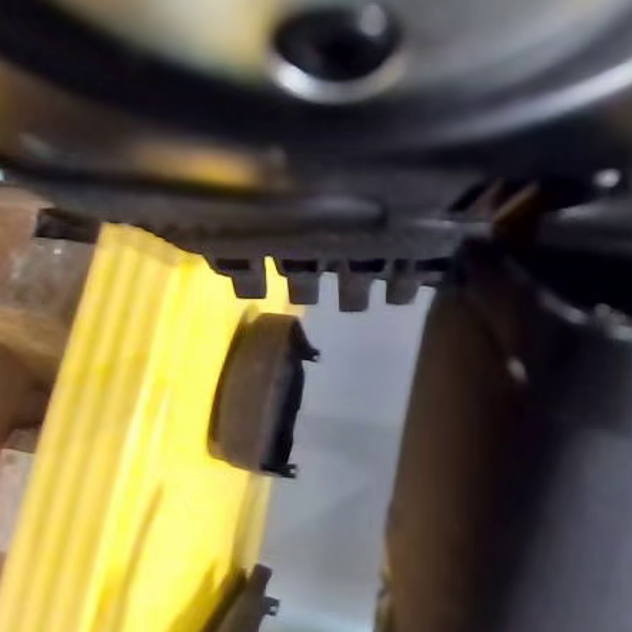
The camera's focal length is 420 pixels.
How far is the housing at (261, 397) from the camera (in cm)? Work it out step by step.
True span ~ 12.7 cm
Opposite edges: (247, 469), (278, 314)
Span in pixels = sqrt((278 - 247)**2 + (469 - 314)**2) = 158 px
Distance from the camera = focal length * true span / span in pixels = 420 * 12.7 / 158 = 33.8 cm
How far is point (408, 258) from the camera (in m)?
0.075
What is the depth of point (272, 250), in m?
0.075
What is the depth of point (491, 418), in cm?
5.0
